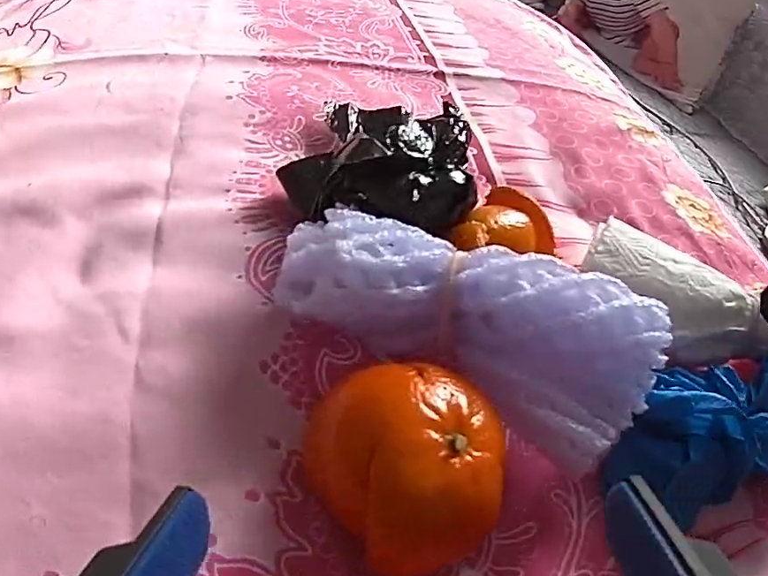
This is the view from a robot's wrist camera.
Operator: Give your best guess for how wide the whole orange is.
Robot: about 5.3 cm
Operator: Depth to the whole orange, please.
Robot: about 13.2 cm
